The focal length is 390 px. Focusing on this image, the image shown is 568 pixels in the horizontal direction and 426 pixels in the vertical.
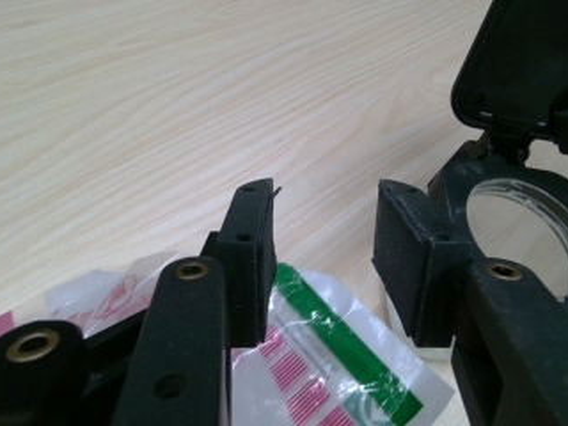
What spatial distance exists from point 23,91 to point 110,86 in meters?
0.06

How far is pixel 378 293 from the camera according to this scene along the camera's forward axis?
22.4cm

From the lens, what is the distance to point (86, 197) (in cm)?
23.2

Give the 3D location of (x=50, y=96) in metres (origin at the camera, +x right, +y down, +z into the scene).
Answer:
(-0.161, -0.081, 0.272)

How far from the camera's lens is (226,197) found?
24.6cm

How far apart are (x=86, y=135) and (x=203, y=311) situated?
0.23 metres

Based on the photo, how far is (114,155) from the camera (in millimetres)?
252

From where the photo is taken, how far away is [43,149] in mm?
247

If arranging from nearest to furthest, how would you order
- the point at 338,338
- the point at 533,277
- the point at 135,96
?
the point at 533,277, the point at 338,338, the point at 135,96

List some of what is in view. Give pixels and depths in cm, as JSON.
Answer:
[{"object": "packet", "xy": [341, 354], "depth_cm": 14.6}]

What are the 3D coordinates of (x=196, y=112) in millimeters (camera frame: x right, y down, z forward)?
(-64, -73, 283)

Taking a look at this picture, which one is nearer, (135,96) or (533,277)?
(533,277)

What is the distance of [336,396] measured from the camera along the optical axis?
14.0 cm

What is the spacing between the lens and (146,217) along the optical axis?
0.757 feet

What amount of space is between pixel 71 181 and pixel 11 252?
52mm

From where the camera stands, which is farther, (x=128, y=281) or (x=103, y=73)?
(x=103, y=73)

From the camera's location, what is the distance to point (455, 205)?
15.9 cm

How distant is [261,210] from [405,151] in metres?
0.23
